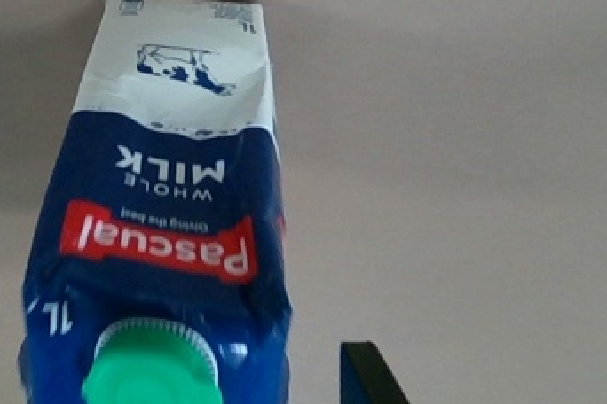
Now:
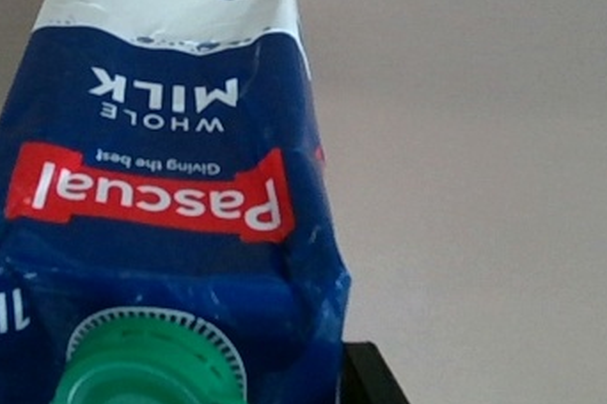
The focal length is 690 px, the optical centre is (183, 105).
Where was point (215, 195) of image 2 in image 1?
[204, 246]
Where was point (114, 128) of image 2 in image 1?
[133, 193]
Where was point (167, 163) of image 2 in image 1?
[170, 221]
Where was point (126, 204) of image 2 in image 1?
[141, 249]
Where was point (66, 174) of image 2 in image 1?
[100, 225]
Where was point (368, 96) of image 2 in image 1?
[335, 170]
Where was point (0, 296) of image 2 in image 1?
[54, 308]
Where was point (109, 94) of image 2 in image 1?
[130, 167]
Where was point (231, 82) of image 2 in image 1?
[220, 163]
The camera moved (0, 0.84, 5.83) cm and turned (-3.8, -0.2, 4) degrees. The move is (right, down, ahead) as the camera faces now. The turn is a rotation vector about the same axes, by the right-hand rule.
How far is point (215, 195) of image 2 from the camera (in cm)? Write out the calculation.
Same point in image 1: (204, 246)
Lens distortion: small
With the camera's turn undone = (204, 246) rotated by (3.8, 0.2, -4) degrees = (214, 197)
Disparity in y = 197 - 195 = 2 px, too small to triangulate
Depth ≈ 12.7 cm
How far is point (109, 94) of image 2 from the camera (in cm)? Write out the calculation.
Same point in image 1: (130, 167)
Lens distortion: small
With the camera's turn undone = (130, 167) rotated by (3.8, 0.2, -4) degrees = (135, 125)
Disparity in y = 125 - 94 = 31 px
Pixels from centre = 125 - 105 = 20 px
Depth = (focal length * move down - pixels from centre * move ahead) / disparity = (690 * 0.84 - 20 * 5.83) / 31 = (579.6 - 116.6) / 31 = 463 / 31 = 14.9 cm
